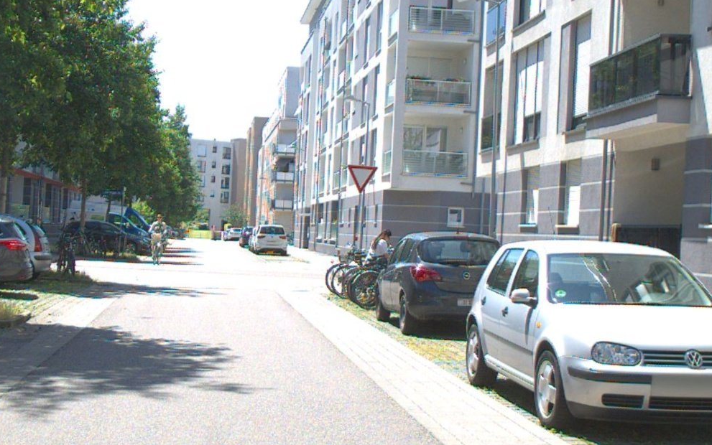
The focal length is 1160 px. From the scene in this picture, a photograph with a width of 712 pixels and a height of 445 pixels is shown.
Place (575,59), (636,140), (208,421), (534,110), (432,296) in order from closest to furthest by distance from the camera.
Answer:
(208,421) → (432,296) → (636,140) → (575,59) → (534,110)

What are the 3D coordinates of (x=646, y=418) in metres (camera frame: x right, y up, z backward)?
(2.33, -1.51, -9.64)

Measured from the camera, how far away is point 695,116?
1875 cm

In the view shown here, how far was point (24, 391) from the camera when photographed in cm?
1000

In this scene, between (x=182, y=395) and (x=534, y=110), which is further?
(x=534, y=110)

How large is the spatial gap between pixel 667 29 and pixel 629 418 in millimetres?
13910

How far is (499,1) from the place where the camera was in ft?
99.6

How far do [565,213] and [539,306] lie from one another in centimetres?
1577

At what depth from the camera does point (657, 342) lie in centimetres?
884

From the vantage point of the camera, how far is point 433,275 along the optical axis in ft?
55.5

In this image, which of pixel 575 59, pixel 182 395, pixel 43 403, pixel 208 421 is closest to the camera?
pixel 208 421

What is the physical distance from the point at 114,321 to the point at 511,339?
333 inches

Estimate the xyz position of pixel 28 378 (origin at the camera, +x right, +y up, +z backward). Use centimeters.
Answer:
(-315, -143, -1093)

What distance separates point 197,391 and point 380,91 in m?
42.3

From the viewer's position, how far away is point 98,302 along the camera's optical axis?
21.2m

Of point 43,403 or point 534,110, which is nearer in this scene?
point 43,403

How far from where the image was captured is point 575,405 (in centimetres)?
910

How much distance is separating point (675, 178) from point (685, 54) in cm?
217

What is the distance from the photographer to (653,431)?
9128 millimetres

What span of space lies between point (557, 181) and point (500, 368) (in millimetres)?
14457

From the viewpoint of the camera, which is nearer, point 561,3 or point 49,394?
point 49,394

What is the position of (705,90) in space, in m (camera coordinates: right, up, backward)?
(5.33, 1.93, -18.42)

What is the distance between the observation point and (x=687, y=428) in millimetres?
9298
